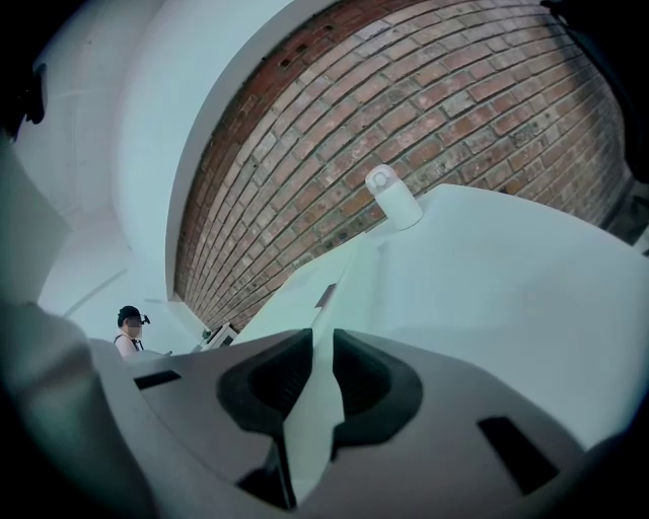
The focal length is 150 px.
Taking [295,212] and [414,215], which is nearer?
[414,215]

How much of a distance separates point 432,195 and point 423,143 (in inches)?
5.96

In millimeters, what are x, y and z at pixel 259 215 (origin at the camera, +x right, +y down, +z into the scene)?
(-265, -160, 570)

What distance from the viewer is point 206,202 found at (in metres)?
0.621

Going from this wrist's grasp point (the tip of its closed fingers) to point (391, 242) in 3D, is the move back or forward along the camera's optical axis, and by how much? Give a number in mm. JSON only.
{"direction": "forward", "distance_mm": 189}

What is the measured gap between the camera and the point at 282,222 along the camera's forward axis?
1.817 feet

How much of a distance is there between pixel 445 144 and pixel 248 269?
3.002ft

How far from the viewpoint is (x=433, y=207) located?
27.8 cm

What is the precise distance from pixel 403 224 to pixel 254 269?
67.9 centimetres

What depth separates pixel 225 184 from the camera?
54.8cm

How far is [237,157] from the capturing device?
48.0cm

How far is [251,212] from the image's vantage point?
1.879 feet

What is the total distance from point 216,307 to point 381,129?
1528mm

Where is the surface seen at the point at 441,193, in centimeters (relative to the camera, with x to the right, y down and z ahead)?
(27.4, -14.9, 29.9)

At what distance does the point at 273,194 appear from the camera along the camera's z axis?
0.512 meters

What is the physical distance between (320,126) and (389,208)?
33.0cm

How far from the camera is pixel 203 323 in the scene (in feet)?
4.920

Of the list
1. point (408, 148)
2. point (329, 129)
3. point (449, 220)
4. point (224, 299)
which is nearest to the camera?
point (449, 220)

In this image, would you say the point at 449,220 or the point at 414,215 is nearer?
the point at 449,220

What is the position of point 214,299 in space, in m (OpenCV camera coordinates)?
(-0.883, 0.348, 1.036)

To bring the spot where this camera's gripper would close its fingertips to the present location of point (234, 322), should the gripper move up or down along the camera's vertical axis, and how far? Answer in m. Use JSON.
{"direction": "down", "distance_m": 0.502}

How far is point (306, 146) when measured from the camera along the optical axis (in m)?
0.410

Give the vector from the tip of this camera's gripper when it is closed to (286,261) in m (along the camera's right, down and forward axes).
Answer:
(-0.158, -0.031, 0.525)

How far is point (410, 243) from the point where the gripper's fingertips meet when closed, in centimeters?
21.7

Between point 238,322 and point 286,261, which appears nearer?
point 286,261

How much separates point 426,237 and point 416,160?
27.6cm

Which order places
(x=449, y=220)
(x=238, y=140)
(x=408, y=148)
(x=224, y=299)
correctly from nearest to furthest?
1. (x=449, y=220)
2. (x=408, y=148)
3. (x=238, y=140)
4. (x=224, y=299)
